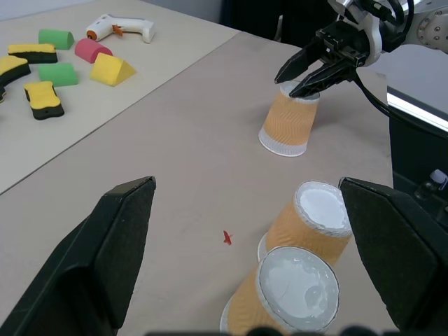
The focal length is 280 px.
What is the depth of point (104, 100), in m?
0.408
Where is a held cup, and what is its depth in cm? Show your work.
Pixel: (287, 126)
Edge pixels: (276, 154), (301, 98)
Apparent size = √((301 − 276)² + (154 − 98)²) = 61 px
Real size ≈ 8.1 cm
Distance = focal length × real size ÷ apparent size = 280 × 8.1 ÷ 61 = 37.2 cm
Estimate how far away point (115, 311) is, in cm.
6.8
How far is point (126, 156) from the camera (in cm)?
32.9
